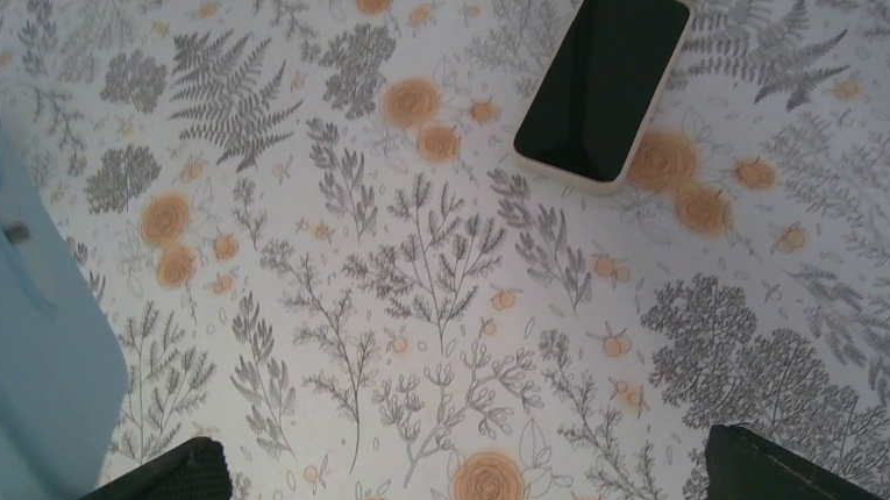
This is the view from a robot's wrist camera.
hand lateral shift for the light blue case at <45, 366>:
7.1 cm to the left
lateral move to align with the phone at <597, 95>:
7.8 cm to the right
Image up/down needed from the tool axis for the phone at <597, 95>:
up
the phone at <597, 95> offset from the gripper tips along pointing direction:
26.8 cm
